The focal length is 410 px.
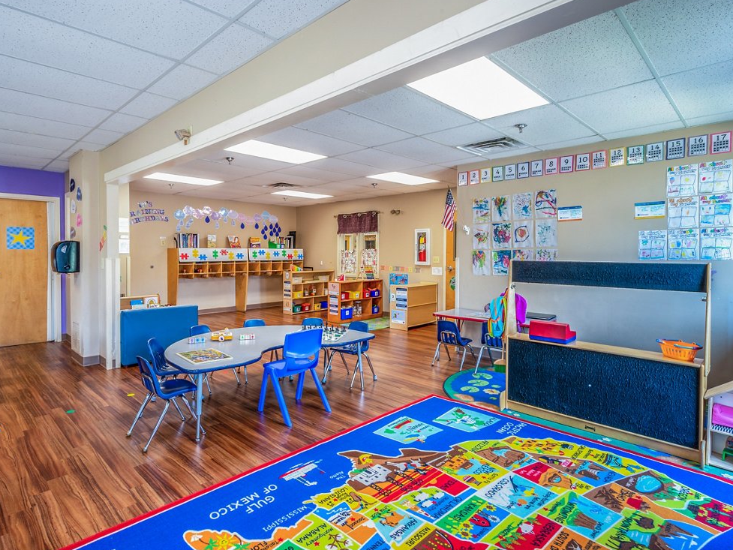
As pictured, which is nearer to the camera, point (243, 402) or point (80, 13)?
point (80, 13)

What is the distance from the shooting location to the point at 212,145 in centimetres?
338

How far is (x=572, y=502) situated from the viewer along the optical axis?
2663 millimetres

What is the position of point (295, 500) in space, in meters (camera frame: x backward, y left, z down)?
(-2.52, 0.45, 1.39)

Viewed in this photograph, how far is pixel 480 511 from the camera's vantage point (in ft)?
8.26

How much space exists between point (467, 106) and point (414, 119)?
520 mm

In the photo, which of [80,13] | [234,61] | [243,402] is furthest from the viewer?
[243,402]

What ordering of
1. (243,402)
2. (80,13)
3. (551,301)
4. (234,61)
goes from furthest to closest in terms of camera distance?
(551,301)
(243,402)
(234,61)
(80,13)

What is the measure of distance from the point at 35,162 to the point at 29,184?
0.69m

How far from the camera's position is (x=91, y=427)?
3.47 metres

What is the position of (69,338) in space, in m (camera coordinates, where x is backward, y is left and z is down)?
(-6.39, 4.98, 1.05)

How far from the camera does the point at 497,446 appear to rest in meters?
3.37

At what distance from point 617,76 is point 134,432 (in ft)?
15.7

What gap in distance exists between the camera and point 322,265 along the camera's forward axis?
439 inches

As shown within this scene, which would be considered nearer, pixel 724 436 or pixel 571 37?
pixel 571 37

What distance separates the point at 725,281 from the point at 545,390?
2.10m

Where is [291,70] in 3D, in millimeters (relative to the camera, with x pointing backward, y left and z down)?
(-2646, 513, -1378)

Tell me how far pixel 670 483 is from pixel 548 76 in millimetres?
2943

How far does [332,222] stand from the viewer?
10847 mm

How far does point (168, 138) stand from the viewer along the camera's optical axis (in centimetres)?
397

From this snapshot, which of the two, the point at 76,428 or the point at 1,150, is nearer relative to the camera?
the point at 76,428

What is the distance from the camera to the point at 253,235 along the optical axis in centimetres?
1051

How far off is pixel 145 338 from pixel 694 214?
6.47 m
